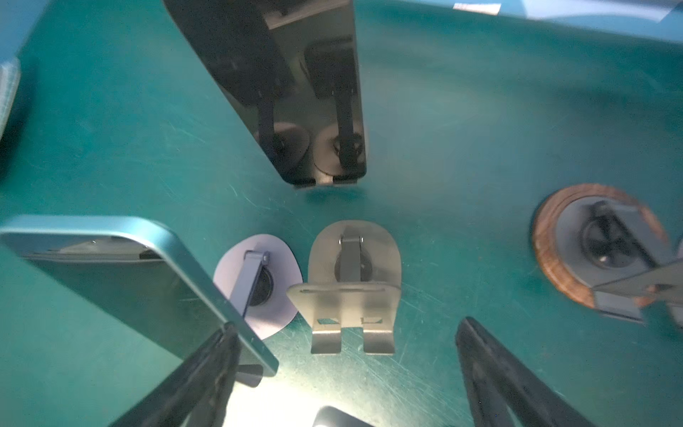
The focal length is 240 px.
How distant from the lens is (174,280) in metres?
0.091

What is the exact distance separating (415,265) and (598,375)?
0.145 m

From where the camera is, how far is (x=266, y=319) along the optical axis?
0.693 ft

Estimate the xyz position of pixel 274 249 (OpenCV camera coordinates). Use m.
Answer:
(-0.063, 0.046, 0.223)

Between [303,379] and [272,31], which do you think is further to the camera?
[303,379]

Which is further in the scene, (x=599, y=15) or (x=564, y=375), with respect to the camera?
(x=599, y=15)

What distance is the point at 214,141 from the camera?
258 mm

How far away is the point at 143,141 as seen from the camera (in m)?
0.269

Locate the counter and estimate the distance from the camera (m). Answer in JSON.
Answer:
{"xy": [480, 148], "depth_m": 0.223}

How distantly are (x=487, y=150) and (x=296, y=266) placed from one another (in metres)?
0.202

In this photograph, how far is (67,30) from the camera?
325 mm

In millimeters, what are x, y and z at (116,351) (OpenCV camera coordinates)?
(-209, 135, 222)

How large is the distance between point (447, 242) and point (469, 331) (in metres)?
0.130

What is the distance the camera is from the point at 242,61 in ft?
0.364

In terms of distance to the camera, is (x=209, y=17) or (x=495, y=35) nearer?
(x=209, y=17)

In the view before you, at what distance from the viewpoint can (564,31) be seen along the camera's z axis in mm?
239

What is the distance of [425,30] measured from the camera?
10.17 inches

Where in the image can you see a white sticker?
[476,6]

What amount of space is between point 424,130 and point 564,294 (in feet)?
0.554
